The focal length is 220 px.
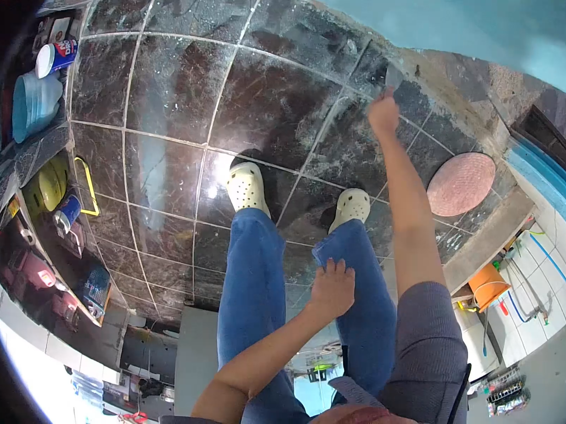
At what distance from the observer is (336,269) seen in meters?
0.425

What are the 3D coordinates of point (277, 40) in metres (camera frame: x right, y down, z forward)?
(-0.028, -0.423, 0.417)

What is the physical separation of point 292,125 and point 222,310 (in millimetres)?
503

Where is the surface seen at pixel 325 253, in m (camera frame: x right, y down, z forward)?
(0.140, 0.137, 0.708)

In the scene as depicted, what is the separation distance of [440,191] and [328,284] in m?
0.693

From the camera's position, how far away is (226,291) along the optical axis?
0.468 meters

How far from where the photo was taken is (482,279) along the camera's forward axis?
113.3 cm

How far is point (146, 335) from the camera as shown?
1328 mm

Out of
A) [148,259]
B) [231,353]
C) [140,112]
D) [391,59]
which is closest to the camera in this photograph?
[231,353]

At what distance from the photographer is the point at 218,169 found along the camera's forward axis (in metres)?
0.657

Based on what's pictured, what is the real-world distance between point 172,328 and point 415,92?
84.99 inches

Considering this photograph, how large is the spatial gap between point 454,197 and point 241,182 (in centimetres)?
89.0

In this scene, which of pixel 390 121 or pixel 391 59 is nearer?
pixel 390 121

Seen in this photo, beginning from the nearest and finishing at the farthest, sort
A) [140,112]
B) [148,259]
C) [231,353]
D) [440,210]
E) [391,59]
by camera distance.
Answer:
[231,353] < [391,59] < [140,112] < [440,210] < [148,259]

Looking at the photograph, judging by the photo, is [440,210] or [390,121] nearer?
[390,121]

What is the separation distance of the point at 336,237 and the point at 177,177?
22.24 inches

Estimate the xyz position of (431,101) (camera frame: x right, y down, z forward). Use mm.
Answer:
(458, -352, 500)

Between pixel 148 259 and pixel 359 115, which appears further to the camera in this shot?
pixel 148 259

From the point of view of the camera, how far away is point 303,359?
2.830 metres

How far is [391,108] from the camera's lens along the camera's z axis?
1.261 ft

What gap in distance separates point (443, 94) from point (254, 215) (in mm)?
717

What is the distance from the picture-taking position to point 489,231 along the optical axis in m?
0.876

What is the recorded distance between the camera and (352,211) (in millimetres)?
697
